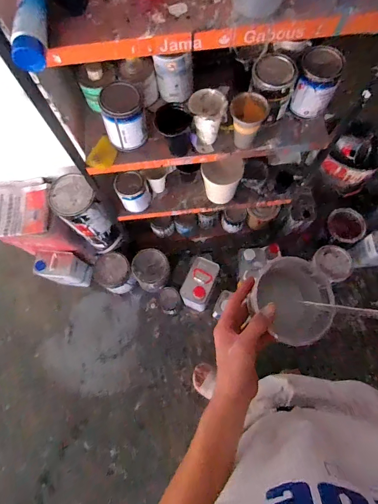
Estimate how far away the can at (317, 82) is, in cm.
77.7
